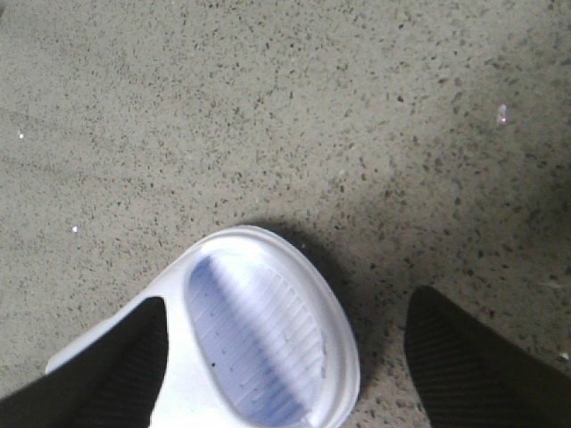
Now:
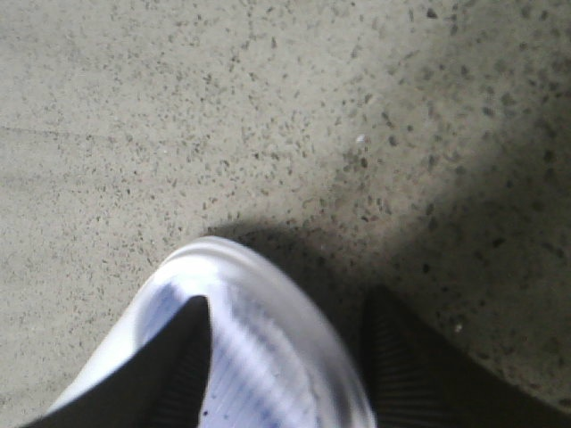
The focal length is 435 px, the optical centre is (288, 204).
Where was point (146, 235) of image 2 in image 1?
[161, 222]
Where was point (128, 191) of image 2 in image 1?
[151, 184]
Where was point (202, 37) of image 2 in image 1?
[237, 79]
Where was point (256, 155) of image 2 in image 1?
[264, 172]
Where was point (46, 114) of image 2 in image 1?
[86, 112]
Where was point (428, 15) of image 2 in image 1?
[398, 99]
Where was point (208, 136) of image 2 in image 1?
[228, 152]
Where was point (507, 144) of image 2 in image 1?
[434, 190]
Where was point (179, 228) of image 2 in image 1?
[191, 219]
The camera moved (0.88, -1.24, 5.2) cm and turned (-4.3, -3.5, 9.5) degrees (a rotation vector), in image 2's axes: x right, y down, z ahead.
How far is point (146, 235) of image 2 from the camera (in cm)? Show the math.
In image 1: (161, 222)
Lens distortion: small
Corrected for the turn = (161, 222) rotated by (4.3, 3.5, -9.5) degrees = (191, 208)
Parallax in x = 191 - 146 = 45 px
Pixels from centre = 191 - 288 = -97 px
Depth = (focal length × move right - pixels from centre × move ahead) / parallax = (435 × 0.88 - (-97) × 5.2) / 45 = (382.8 - (-504.4)) / 45 = 887.2 / 45 = 19.7 cm
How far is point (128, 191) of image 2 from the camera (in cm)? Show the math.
In image 1: (151, 184)
Lens distortion: small
Corrected for the turn = (151, 184) rotated by (4.3, 3.5, -9.5) degrees = (175, 172)
Parallax in x = 175 - 128 = 47 px
Pixels from centre = 175 - 288 = -113 px
Depth = (focal length × move right - pixels from centre × move ahead) / parallax = (435 × 0.88 - (-113) × 5.2) / 47 = (382.8 - (-587.6)) / 47 = 970.4 / 47 = 20.6 cm
